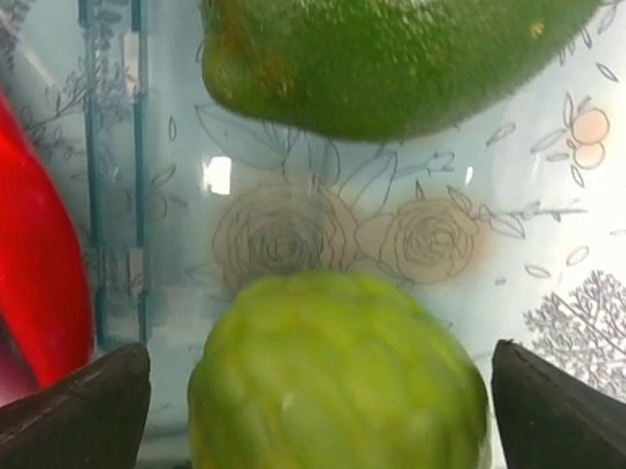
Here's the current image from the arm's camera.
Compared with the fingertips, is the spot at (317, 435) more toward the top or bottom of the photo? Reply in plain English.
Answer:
The spot at (317, 435) is closer to the bottom edge than the fingertips.
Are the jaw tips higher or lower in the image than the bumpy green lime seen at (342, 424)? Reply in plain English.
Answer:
In the image, the jaw tips appear higher than the bumpy green lime seen at (342, 424).
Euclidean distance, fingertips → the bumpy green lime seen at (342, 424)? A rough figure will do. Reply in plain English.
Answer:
Looks like 4 cm.
